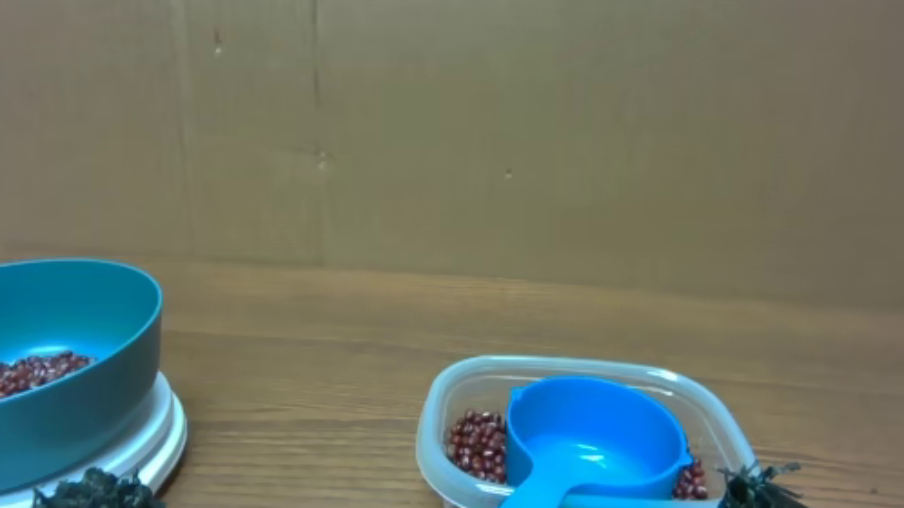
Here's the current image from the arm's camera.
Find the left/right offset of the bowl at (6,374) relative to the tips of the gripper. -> 25.1 cm left.
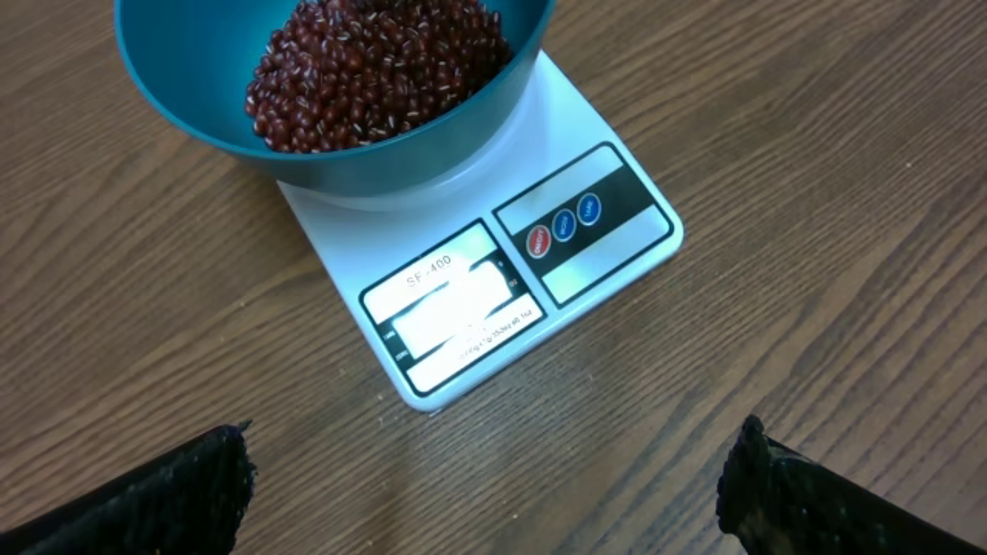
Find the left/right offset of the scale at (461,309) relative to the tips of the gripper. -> 1.5 cm left.
